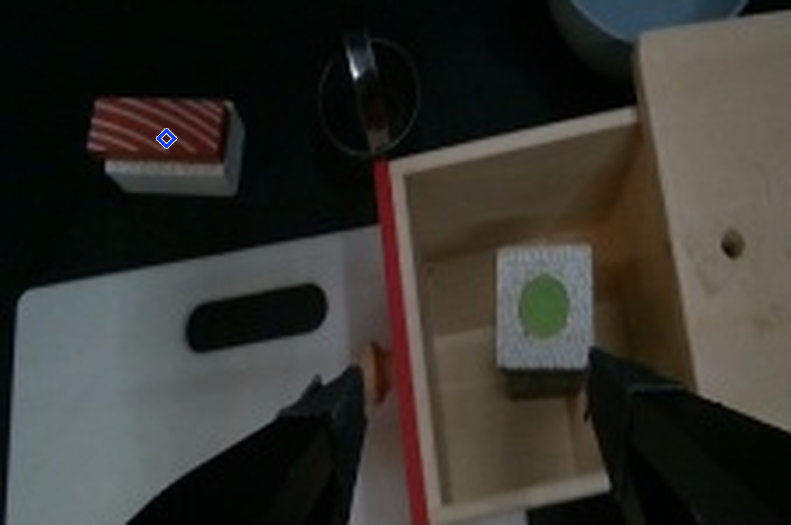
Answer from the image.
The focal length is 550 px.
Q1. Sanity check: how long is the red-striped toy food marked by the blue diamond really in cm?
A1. Around 8.0 centimetres

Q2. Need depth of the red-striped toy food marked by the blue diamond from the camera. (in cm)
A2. Around 29.7 centimetres

